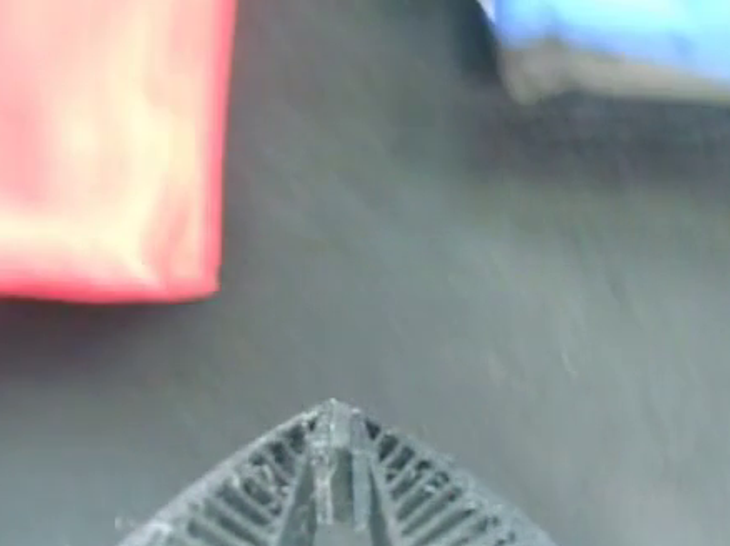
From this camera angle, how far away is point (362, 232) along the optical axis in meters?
0.22

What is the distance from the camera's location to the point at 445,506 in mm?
105

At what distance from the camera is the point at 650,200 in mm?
225

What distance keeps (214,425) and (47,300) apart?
5.8cm

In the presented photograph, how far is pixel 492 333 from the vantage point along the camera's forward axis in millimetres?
220

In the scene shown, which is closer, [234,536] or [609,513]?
[234,536]

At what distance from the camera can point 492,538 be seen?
97 mm

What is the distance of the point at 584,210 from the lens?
0.735 feet

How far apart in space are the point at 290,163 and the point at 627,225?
102 mm

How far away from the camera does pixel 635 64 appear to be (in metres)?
0.20

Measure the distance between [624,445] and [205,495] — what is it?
0.496ft

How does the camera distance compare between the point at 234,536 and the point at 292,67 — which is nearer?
the point at 234,536

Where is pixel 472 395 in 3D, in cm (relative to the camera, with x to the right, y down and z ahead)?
(3.2, 3.6, 21.8)

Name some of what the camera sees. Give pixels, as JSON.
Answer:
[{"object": "red shirt", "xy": [32, 119]}]

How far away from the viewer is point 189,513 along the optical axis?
0.335ft

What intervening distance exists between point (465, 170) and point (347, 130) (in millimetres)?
37

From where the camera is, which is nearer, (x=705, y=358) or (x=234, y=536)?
(x=234, y=536)

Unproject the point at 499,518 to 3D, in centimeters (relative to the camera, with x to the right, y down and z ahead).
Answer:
(1.8, 3.4, 10.1)
